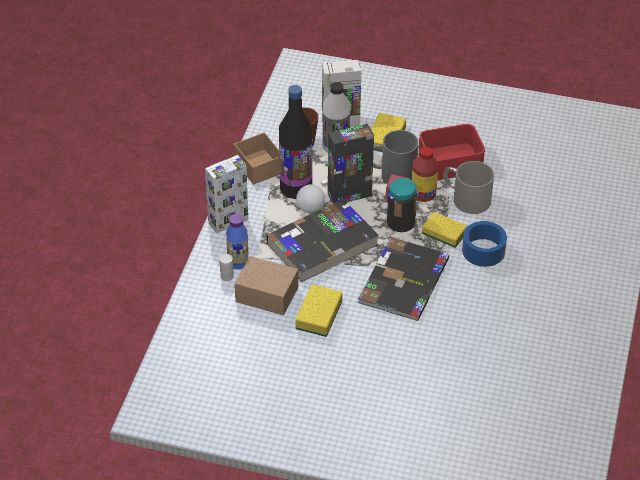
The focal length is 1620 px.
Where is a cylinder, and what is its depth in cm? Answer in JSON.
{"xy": [226, 267], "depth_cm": 355.6}
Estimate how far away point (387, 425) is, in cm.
330.6
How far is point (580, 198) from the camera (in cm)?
377.5
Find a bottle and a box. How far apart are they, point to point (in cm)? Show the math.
Bottle: pixel (295, 146), depth ~ 365.2 cm
Box: pixel (226, 192), depth ~ 361.9 cm
Difference across the image ~ 18.6 cm
Depth difference = 365.2 - 361.9 = 3.3 cm
Straight-line distance = sqrt(difference across the image**2 + depth difference**2) = sqrt(18.6**2 + 3.3**2) = 18.9 cm
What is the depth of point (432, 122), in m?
3.961
